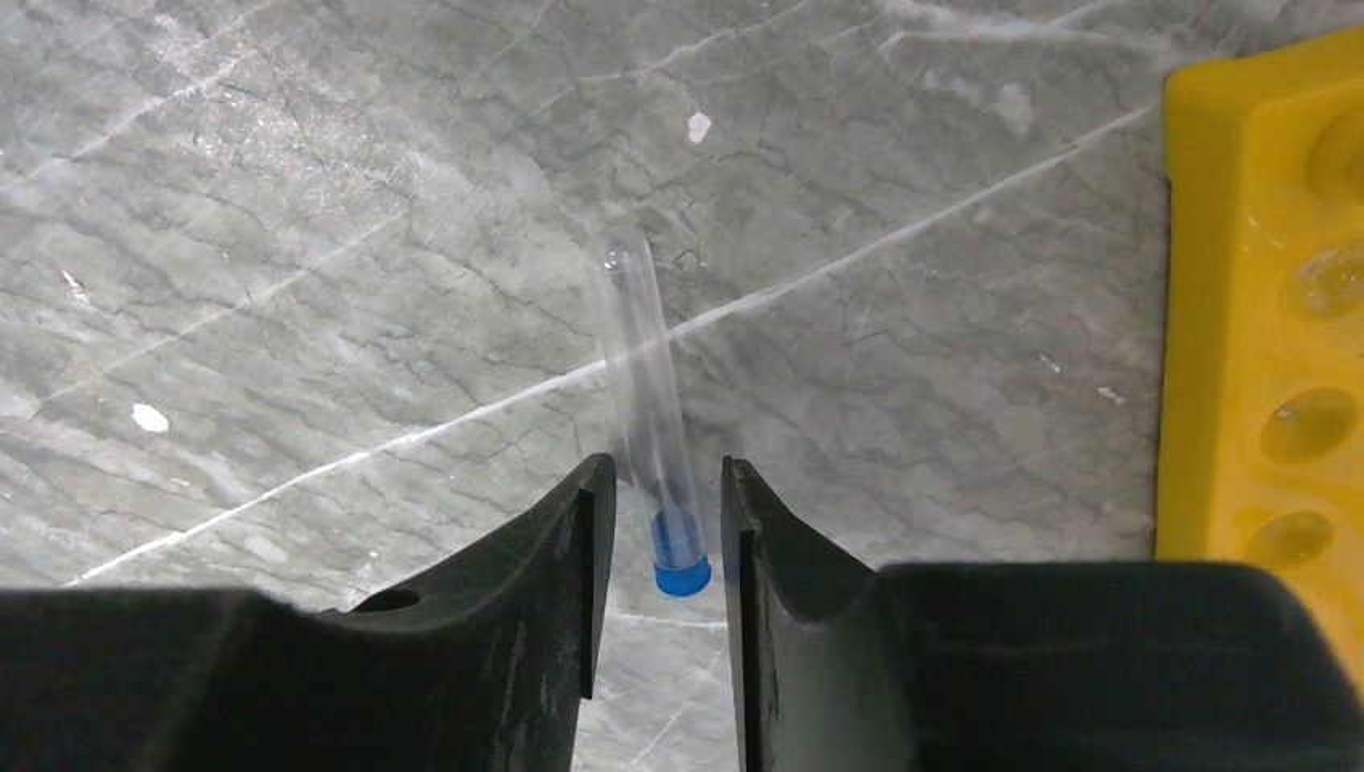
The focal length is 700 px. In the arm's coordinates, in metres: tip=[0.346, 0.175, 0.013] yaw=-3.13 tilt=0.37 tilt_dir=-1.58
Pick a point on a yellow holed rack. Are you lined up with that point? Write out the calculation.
Yellow holed rack: at (1261, 418)
Where the gripper would land: (668, 459)
Gap right in the image ≈ 0.116 m
Gap up in the image ≈ 0.018 m
Image right, in the arm's axes = (cos(yaw), sin(yaw)) = (cos(-3.13), sin(-3.13)) = (-1.000, -0.012)
Image up, in the arm's axes = (-sin(yaw), cos(yaw)) = (0.012, -1.000)
Move = gap right × image right + gap up × image up = 0.116 × (-1.000, -0.012) + 0.018 × (0.012, -1.000) = (-0.116, -0.019) m
New position = tip + move = (0.346, 0.175) + (-0.116, -0.019) = (0.230, 0.156) m
Distance to move = √((-0.116)² + (-0.019)²) = 0.118 m
Lined up (within 0.02 m)? 0.118 ≥ 0.02, so no
